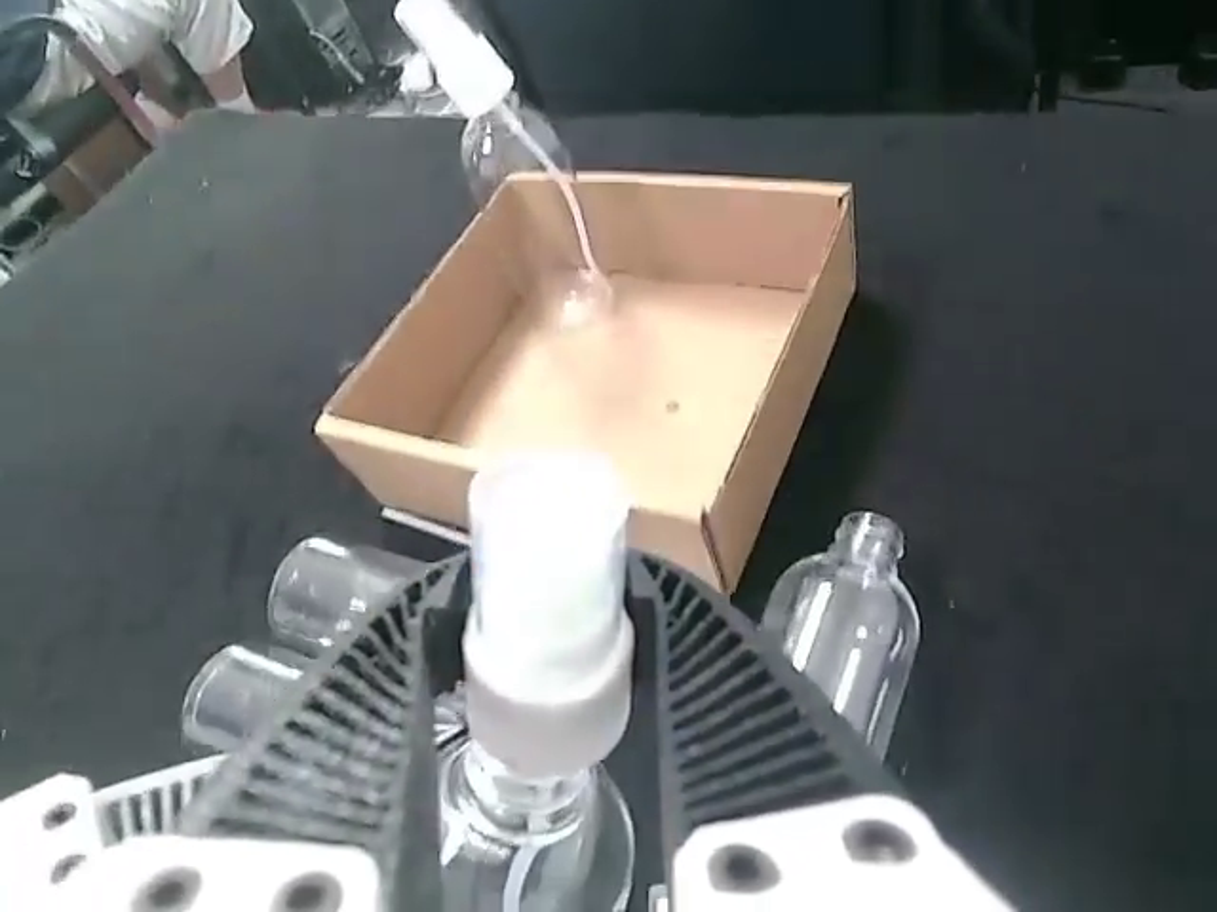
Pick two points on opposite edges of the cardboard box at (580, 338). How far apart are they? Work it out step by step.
Physical size ≈ 14.7 cm
Opposite edges: (413, 298), (812, 395)
Size in pixels = sqrt((812 - 413)^2 + (395 - 298)^2) = 411 px
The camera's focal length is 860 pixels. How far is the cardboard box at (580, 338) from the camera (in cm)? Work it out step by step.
Distance = focal length * physical size / size in pixels = 860 * 14.7 / 411 = 30.8 cm
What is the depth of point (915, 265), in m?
0.32
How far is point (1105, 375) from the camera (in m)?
0.27
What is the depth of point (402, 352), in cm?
31.5
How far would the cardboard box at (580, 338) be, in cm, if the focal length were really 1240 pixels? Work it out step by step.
Distance = focal length * physical size / size in pixels = 1240 * 14.7 / 411 = 44.4 cm
